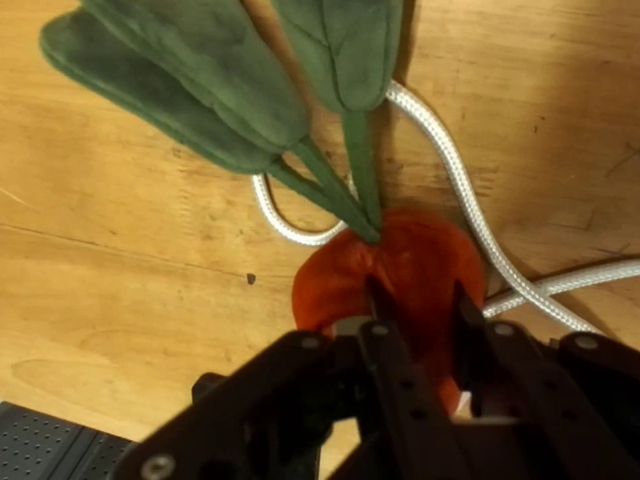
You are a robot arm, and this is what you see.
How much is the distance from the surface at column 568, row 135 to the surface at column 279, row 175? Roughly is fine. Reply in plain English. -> The distance separating the surface at column 568, row 135 and the surface at column 279, row 175 is roughly 4 in.
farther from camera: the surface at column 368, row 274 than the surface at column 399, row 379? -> Yes
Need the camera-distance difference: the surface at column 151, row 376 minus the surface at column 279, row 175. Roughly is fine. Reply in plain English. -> Seen from the camera, the surface at column 151, row 376 lies further off than the surface at column 279, row 175 by about 5 in.
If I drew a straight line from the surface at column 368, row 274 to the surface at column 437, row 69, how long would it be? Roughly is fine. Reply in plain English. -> As the crow flies, the surface at column 368, row 274 to the surface at column 437, row 69 is 3 in.
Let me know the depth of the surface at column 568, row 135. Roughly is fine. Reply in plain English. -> Looking through the camera, the surface at column 568, row 135 is about 7 in away.
